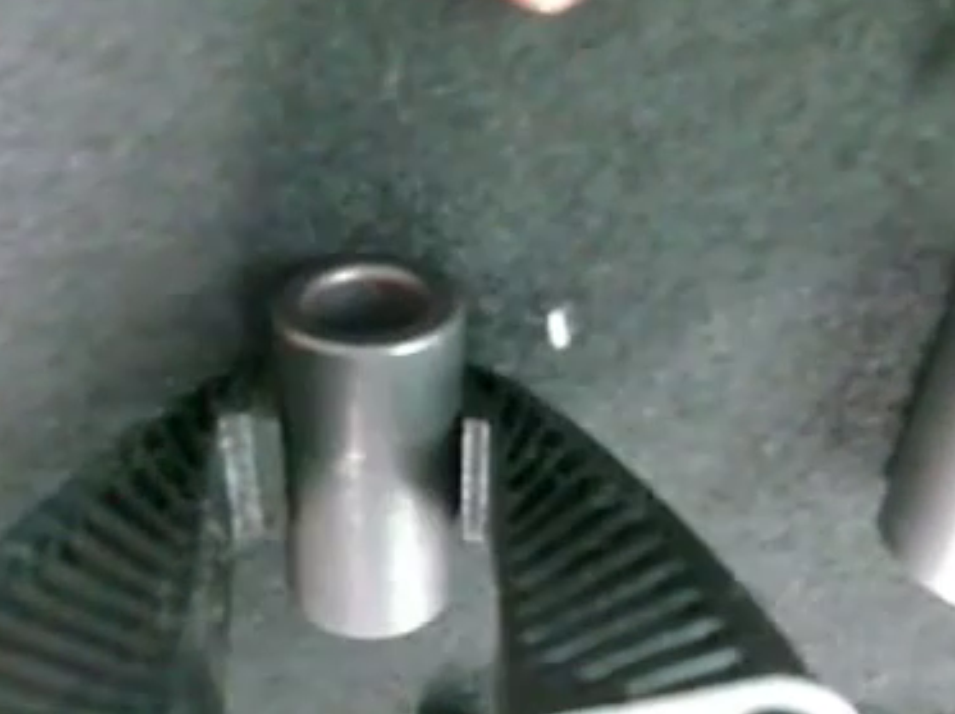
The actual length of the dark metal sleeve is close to 0.039 m.
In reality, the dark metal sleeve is 0.017 m wide.
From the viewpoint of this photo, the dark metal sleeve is 0.107 m away.
